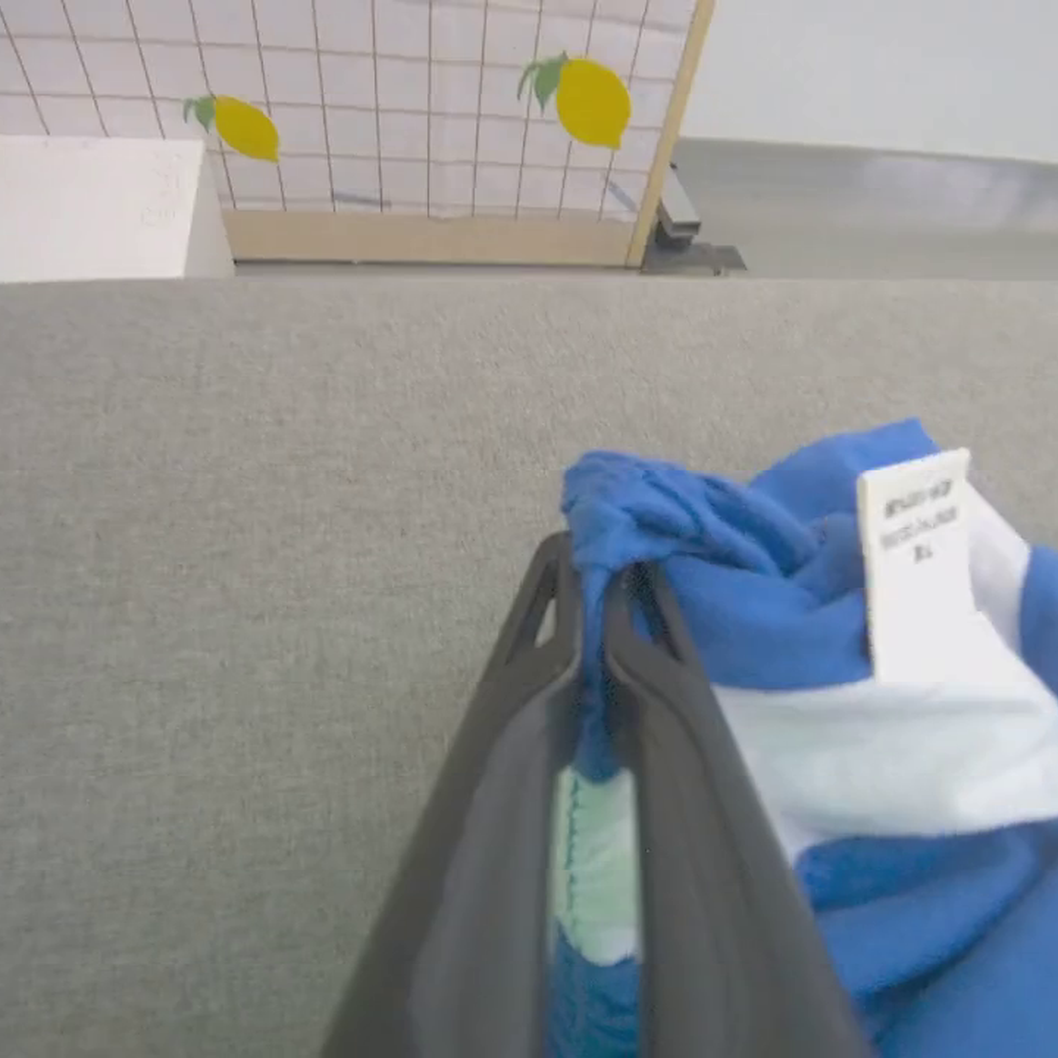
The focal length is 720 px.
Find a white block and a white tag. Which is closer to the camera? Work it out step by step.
White block: pixel (43, 207), depth ≈ 58.7 cm
White tag: pixel (911, 494), depth ≈ 10.0 cm
Compare the depths: 10.0 < 58.7
Closer to the camera: white tag
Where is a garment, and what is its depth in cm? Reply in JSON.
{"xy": [1035, 935], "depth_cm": 9.4}
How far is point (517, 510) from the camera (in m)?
0.227
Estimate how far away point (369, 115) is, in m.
0.681
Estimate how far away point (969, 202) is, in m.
1.140
